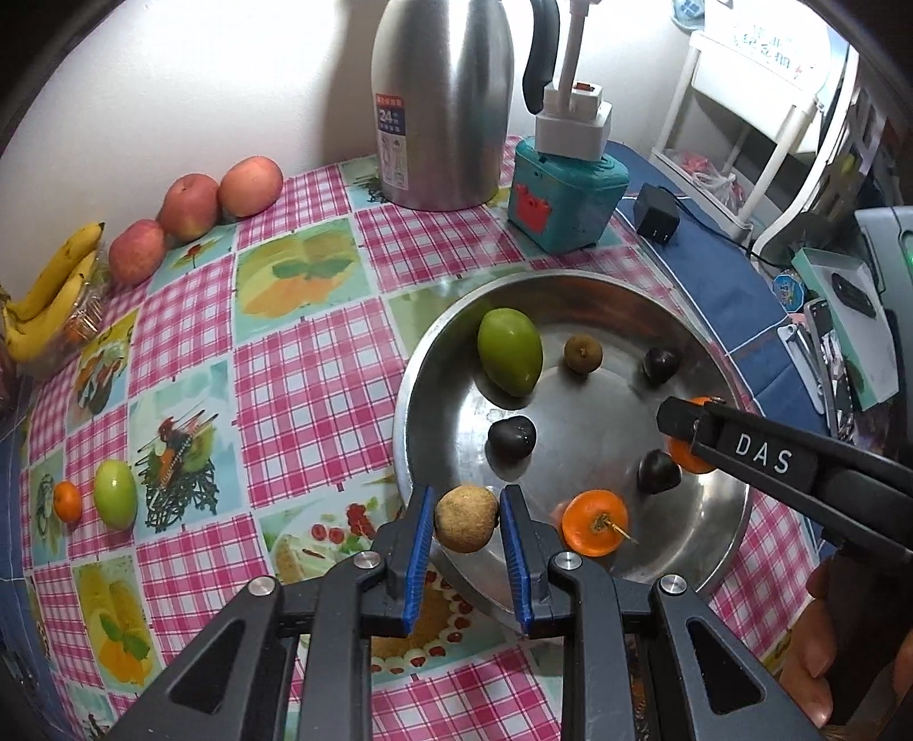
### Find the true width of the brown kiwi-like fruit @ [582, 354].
Around 27 millimeters across.

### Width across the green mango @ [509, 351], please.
Looks like 39 millimeters.

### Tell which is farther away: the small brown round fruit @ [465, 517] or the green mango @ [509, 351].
The green mango is further away.

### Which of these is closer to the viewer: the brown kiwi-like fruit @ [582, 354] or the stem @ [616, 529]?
Pretty sure it's the stem.

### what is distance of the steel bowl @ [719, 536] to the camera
That's 163 millimeters.

